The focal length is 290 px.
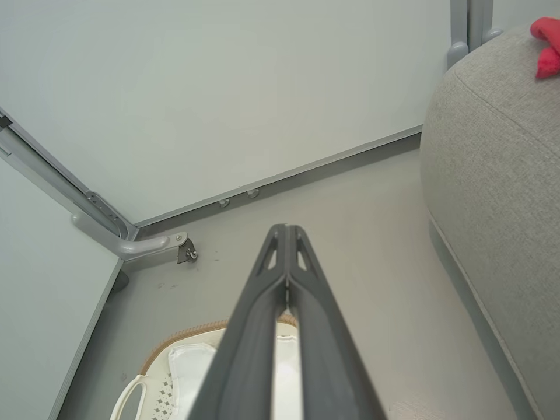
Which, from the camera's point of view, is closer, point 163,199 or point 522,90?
point 522,90

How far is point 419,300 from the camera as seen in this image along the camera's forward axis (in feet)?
1.589

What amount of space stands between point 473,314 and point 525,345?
20.2 cm

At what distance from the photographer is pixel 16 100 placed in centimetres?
60.0

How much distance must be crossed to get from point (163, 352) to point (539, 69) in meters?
0.571

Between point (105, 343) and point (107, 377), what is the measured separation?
97mm

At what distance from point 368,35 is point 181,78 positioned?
377mm

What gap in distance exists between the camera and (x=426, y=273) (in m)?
0.509

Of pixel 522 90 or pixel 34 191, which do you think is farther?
pixel 34 191

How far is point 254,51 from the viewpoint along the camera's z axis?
55.2cm

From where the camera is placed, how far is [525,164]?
224mm

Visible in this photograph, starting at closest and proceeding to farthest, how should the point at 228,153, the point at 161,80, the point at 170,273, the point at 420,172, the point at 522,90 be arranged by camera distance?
the point at 522,90 < the point at 420,172 < the point at 161,80 < the point at 228,153 < the point at 170,273

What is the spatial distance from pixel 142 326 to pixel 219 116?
54.0 centimetres

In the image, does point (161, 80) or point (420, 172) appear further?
point (161, 80)

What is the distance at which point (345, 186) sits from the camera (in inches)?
29.13

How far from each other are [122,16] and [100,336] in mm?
743

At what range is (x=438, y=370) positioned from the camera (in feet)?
1.342

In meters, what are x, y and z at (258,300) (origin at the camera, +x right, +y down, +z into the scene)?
(-0.005, 0.023, 0.072)

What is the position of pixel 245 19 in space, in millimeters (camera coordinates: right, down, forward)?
(-62, -347, 513)

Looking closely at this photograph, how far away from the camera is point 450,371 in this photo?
0.403 metres

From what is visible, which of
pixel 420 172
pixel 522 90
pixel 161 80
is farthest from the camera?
pixel 161 80

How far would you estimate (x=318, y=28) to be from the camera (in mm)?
528

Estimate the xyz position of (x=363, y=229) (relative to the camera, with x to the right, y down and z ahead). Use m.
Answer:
(0.182, 0.043, 0.628)
